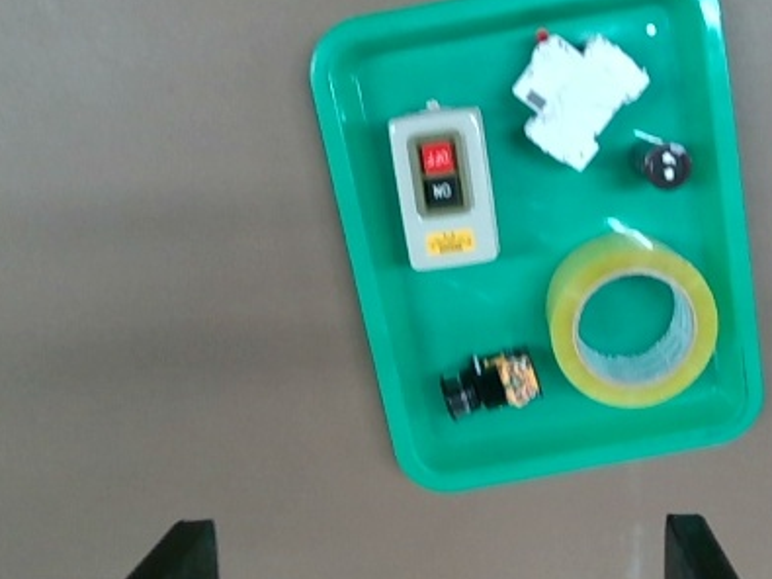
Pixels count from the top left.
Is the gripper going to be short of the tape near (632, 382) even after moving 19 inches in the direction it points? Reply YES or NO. NO.
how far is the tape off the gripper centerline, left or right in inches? 4.1 inches to the right.
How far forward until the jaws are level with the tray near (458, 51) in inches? 13.9 inches.
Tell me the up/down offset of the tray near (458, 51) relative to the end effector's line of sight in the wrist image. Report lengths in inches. 6.3 inches up.
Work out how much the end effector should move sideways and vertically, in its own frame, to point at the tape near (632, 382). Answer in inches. 4.1 inches to the right, 2.4 inches down.
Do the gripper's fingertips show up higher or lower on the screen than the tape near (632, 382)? Lower.
